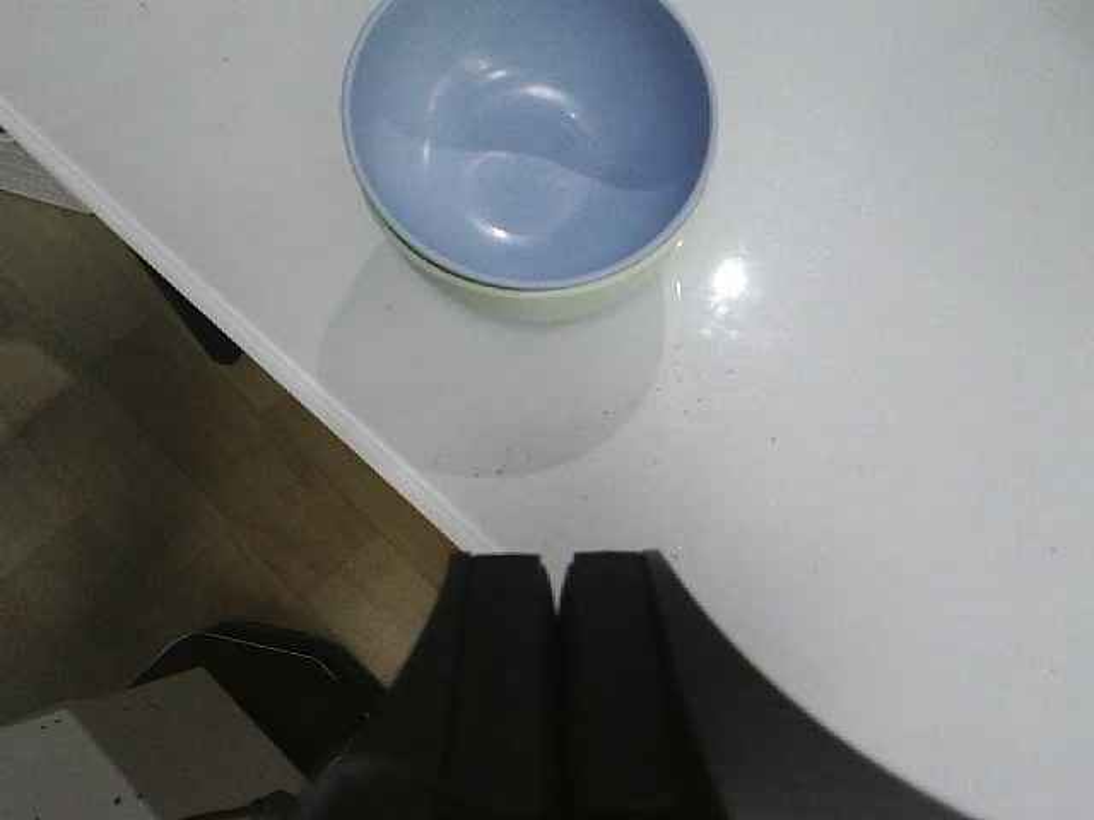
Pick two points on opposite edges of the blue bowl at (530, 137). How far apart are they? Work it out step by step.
Physical size: about 13.1 cm
Edges: (347, 145), (711, 145)
Apparent size = 711 - 347 = 364 px
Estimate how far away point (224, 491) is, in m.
1.152
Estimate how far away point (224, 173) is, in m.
0.391
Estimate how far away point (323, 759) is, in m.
0.867
